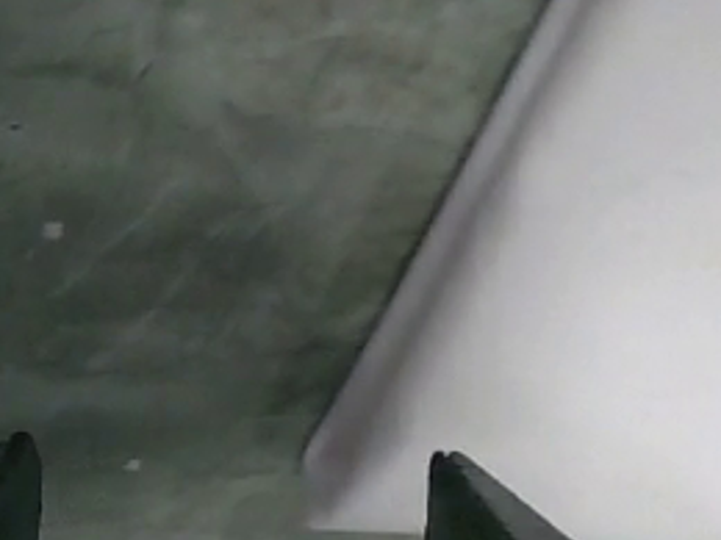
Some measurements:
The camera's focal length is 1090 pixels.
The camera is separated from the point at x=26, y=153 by 14 centimeters.
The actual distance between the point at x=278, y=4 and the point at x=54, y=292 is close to 5 centimeters.
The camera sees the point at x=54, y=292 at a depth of 15 centimeters.
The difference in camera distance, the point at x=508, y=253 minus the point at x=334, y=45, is 3 centimeters.
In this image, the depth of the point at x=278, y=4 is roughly 14 centimeters.
